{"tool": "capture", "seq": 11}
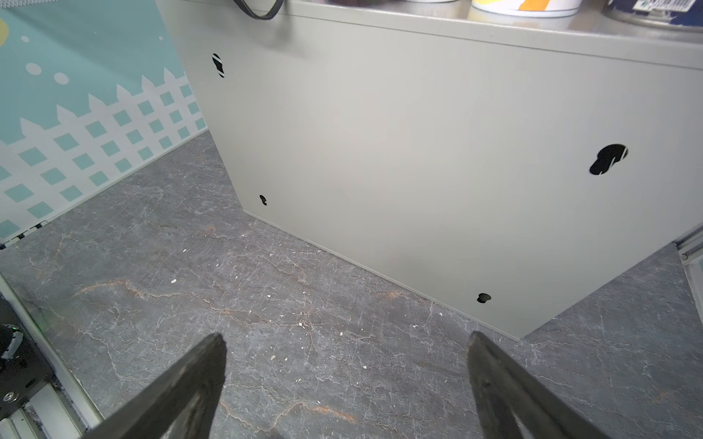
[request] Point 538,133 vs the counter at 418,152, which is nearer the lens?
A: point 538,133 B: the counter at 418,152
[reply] A
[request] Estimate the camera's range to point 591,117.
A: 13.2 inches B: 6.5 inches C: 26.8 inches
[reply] B
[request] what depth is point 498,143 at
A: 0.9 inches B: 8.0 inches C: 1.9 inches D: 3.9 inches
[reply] B
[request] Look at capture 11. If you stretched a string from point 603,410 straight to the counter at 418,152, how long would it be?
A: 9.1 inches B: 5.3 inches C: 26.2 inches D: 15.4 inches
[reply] D
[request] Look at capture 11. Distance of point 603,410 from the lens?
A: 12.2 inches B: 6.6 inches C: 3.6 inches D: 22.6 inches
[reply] A
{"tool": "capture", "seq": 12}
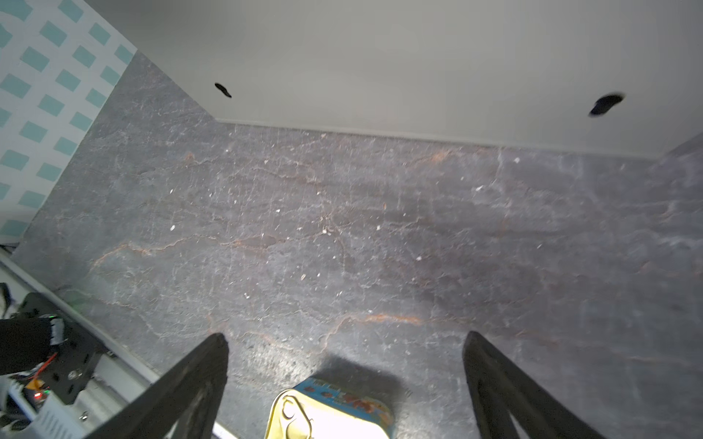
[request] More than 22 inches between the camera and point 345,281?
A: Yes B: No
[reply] B
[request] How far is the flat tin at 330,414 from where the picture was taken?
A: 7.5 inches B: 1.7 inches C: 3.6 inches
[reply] A
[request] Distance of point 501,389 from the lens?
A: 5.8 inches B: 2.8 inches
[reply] B
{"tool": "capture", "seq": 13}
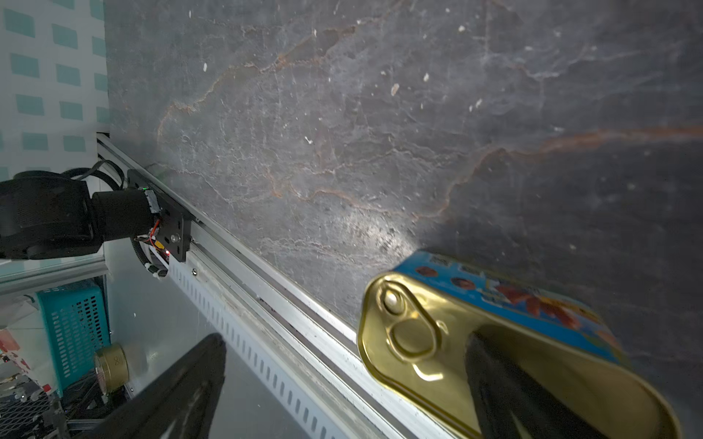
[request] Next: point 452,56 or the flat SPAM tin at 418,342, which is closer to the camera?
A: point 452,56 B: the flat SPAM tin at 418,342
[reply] B
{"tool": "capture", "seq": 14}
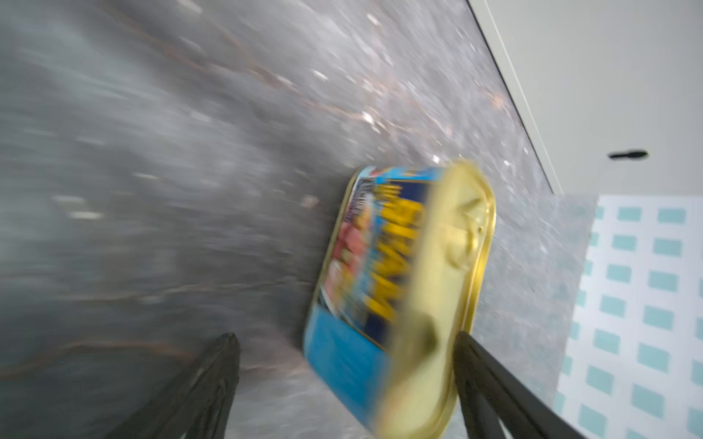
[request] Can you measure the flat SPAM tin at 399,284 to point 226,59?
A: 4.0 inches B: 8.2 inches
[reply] A
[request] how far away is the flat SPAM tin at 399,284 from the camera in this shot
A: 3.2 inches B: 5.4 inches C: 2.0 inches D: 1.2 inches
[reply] A
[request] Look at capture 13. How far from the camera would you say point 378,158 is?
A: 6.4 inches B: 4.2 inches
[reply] A
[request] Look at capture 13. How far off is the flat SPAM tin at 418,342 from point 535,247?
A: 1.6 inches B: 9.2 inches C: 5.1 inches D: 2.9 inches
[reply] D
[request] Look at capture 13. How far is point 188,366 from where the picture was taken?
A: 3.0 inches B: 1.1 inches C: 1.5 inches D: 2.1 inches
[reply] A
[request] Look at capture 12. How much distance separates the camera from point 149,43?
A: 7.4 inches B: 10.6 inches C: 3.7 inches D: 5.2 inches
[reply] B
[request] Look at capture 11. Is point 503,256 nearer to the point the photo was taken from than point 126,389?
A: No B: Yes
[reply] B
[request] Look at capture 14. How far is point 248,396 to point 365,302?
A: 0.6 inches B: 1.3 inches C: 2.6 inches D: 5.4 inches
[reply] C
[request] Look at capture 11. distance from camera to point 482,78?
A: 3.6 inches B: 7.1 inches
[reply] B
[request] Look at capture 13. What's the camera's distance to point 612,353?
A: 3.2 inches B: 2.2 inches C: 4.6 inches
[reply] A
